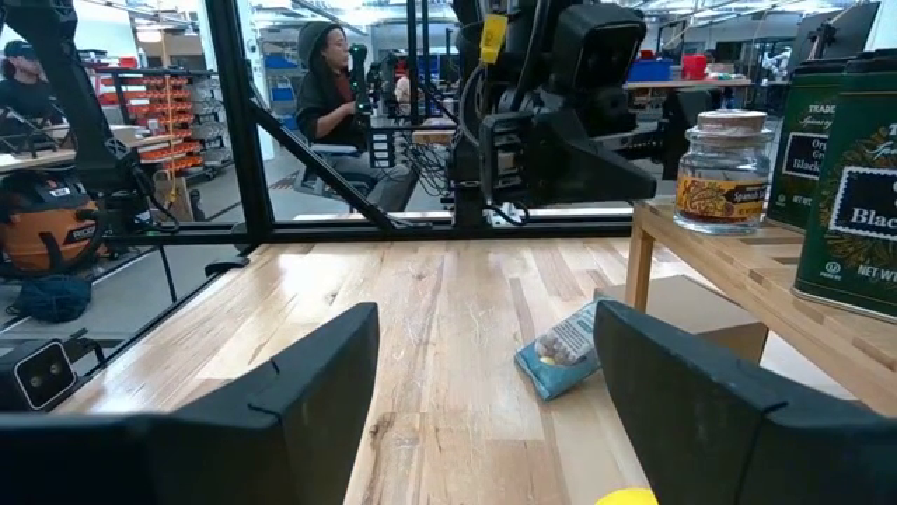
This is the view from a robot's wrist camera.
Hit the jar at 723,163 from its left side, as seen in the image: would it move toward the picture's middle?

no

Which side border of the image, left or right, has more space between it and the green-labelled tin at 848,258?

left

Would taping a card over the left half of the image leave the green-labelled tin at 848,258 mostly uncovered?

yes

